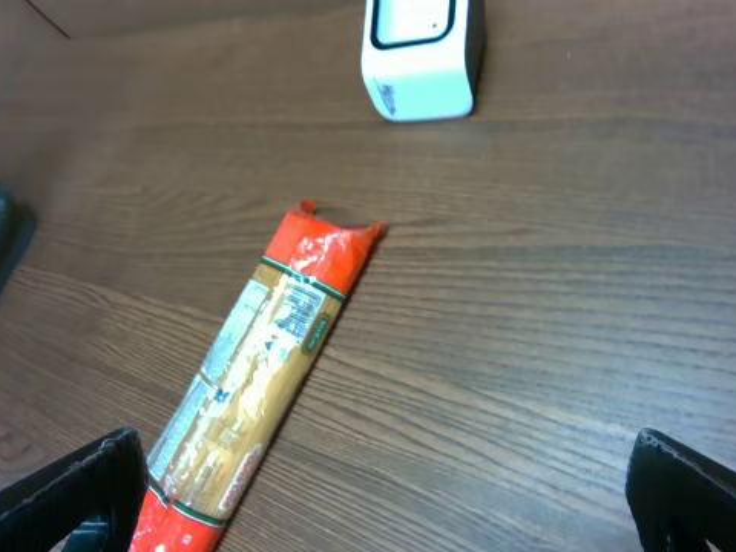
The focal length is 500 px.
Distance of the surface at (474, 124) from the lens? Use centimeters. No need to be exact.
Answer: 41 centimeters.
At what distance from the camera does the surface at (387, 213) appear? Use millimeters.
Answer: 414 millimeters.
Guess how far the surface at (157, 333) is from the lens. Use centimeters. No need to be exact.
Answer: 47 centimeters.
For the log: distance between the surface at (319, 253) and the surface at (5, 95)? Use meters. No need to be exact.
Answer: 0.79 meters.
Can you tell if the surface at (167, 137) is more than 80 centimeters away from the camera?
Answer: No.
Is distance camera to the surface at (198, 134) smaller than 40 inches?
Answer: Yes.
